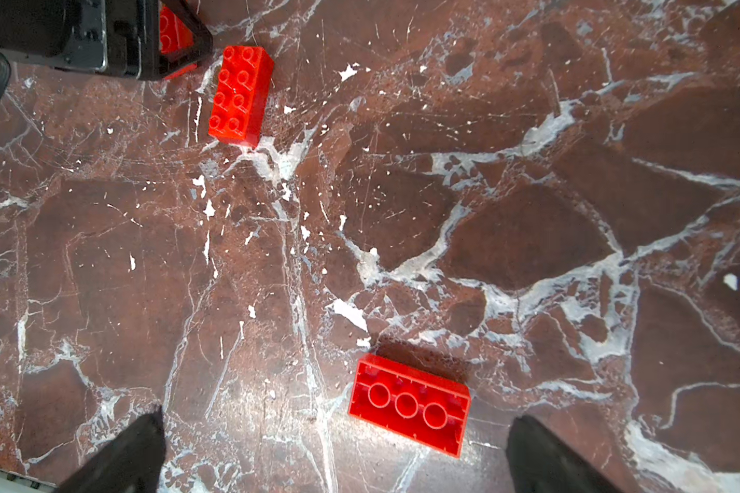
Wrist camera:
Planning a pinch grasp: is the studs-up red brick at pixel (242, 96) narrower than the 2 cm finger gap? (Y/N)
N
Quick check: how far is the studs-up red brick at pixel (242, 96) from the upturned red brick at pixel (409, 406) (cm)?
21.7
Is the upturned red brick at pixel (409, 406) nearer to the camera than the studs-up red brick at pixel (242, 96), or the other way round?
upturned red brick
